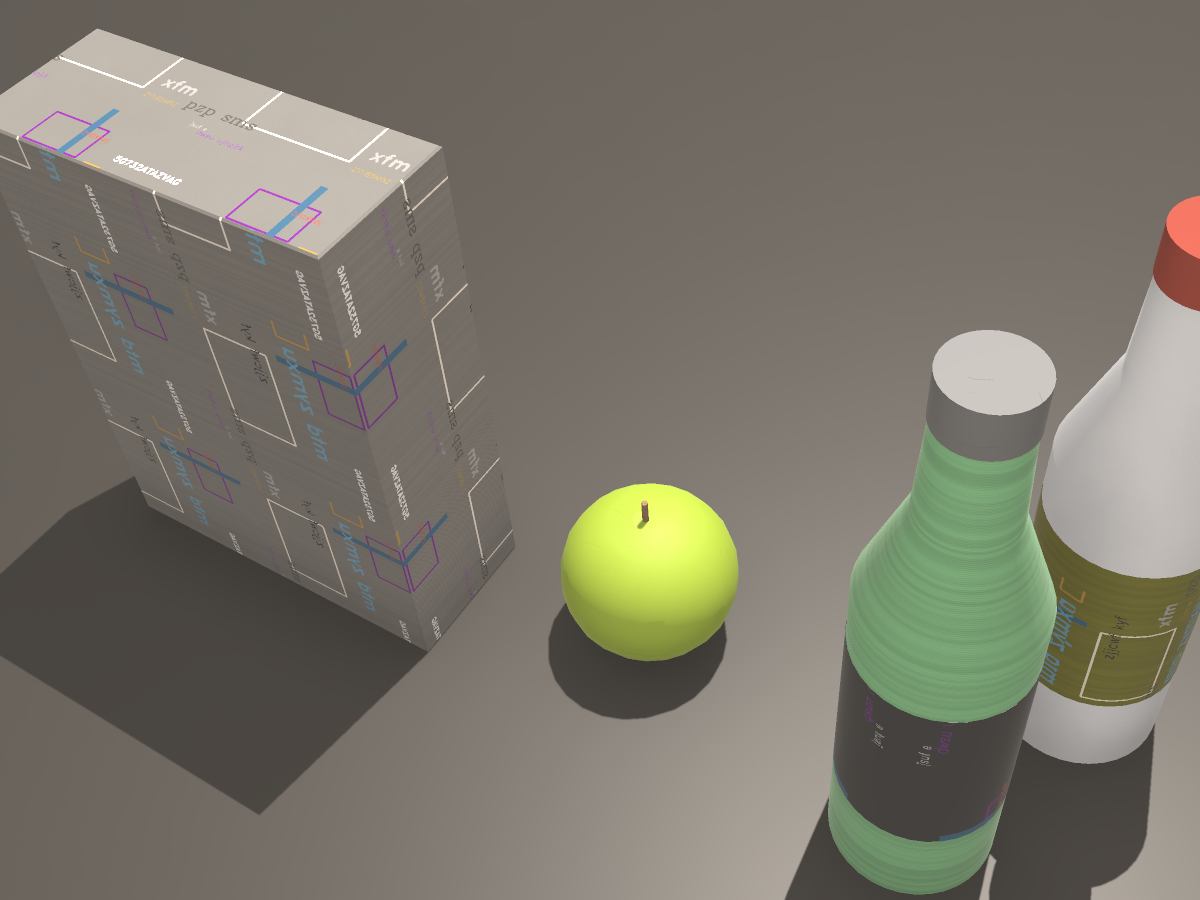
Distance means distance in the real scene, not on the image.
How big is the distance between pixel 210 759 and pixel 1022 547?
33.3cm

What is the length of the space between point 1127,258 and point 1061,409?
0.376ft

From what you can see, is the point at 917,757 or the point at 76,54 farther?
the point at 76,54

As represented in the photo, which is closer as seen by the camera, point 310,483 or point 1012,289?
point 310,483

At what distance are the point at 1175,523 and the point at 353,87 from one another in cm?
59.6

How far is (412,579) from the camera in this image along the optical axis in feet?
1.835

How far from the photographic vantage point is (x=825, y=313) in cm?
71.2

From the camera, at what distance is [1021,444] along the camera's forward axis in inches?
14.11

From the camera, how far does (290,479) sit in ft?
1.817

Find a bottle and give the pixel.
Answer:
[947, 629]

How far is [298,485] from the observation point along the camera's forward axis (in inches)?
21.79

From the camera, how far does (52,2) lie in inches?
38.07

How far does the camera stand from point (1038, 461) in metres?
0.639

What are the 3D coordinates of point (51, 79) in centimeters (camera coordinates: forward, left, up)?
(51.3, 19.5, 13.2)

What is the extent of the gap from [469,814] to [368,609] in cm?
10.1

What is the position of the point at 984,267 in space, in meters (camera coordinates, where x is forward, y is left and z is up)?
(0.727, -0.194, 0.092)

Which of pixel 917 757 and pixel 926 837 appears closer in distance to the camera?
pixel 917 757

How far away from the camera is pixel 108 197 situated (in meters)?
0.483
